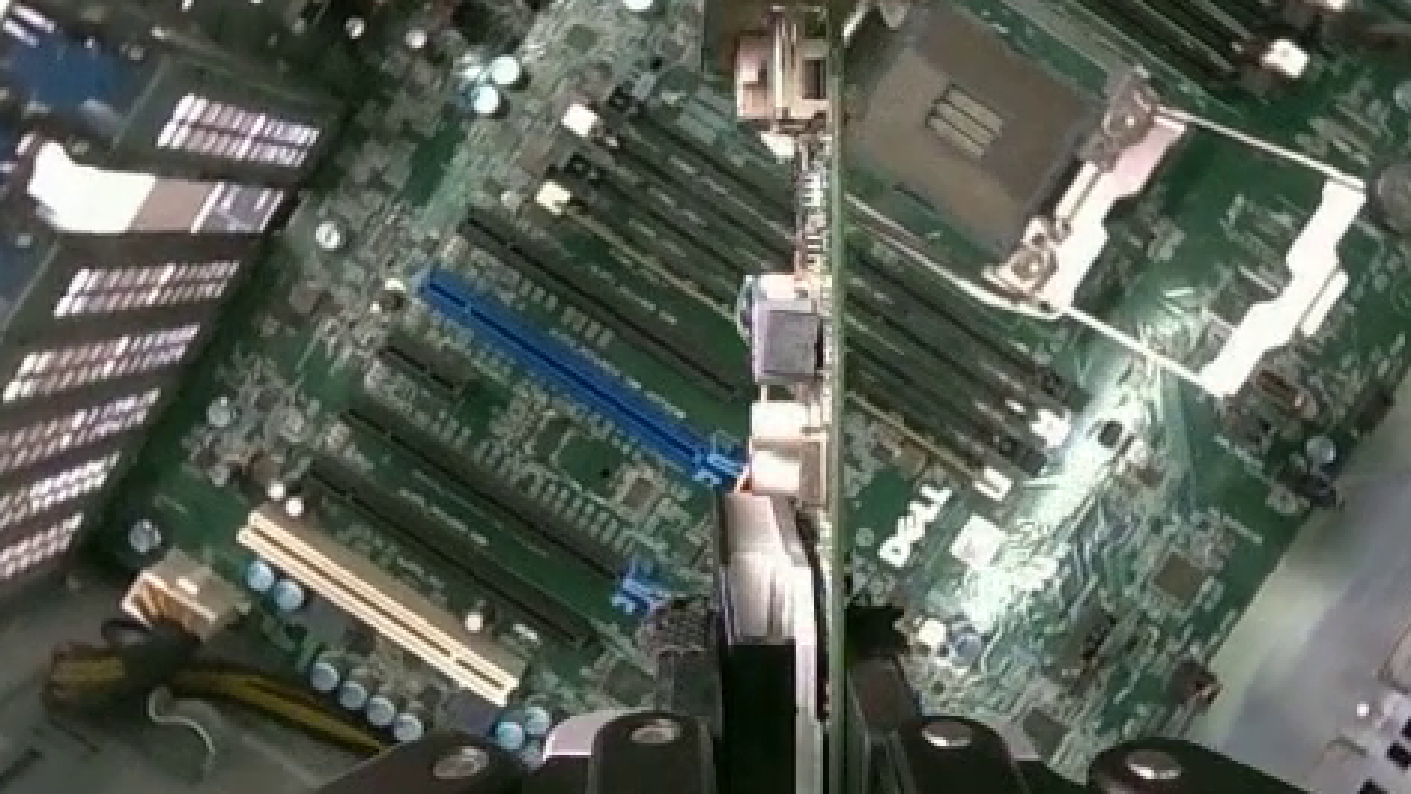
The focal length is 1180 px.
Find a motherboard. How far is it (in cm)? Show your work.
Position in the image: (457, 449)
Endpoints: (362, 32), (1255, 589)
Size in pixels = sqrt((1255 - 362)**2 + (589 - 32)**2) = 1052 px
Physical size ~ 29.3 cm
Distance = focal length * physical size / size in pixels = 1180 * 29.3 / 1052 = 32.9 cm
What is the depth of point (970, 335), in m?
0.320
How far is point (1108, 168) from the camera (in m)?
0.315
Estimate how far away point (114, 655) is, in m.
0.265
